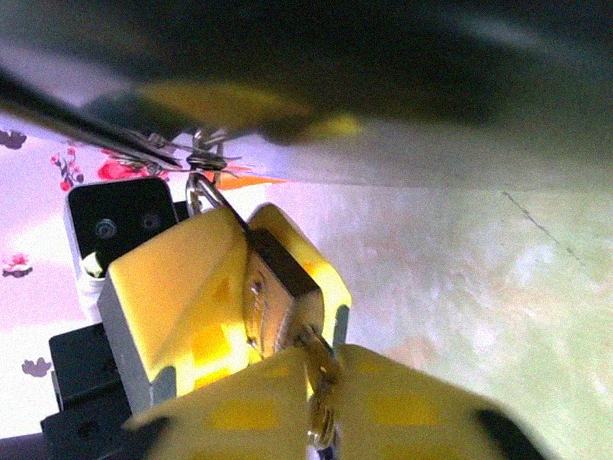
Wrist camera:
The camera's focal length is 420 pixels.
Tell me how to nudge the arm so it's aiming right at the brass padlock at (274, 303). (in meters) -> The offset is 0.010m to the left and 0.014m up.
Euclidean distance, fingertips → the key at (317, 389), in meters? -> 0.013m.
